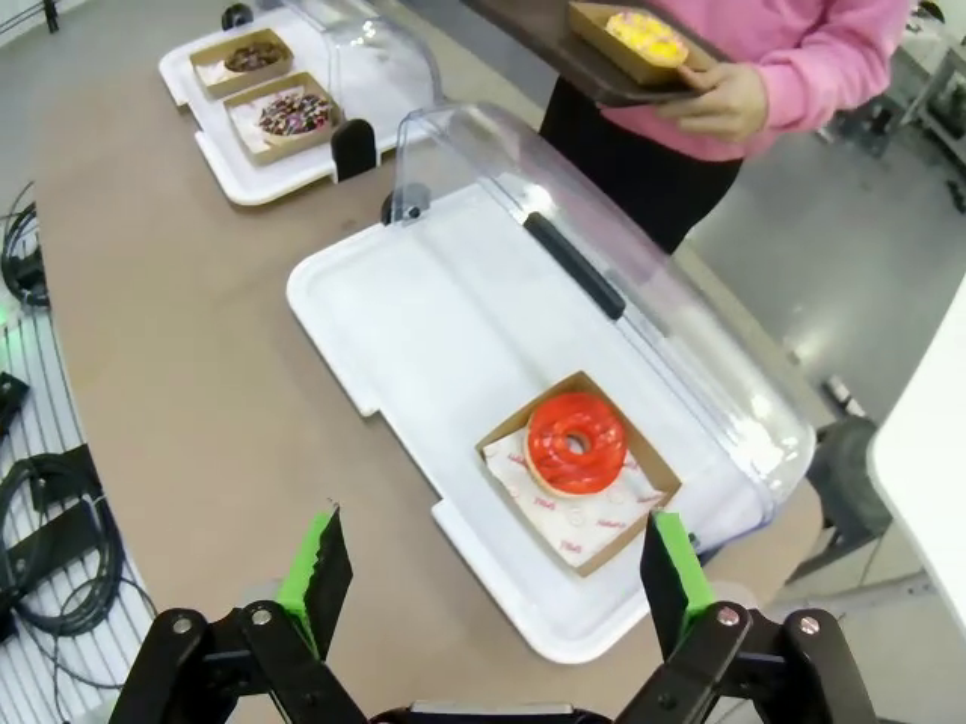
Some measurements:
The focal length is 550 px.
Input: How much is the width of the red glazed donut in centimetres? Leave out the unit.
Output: 8.8
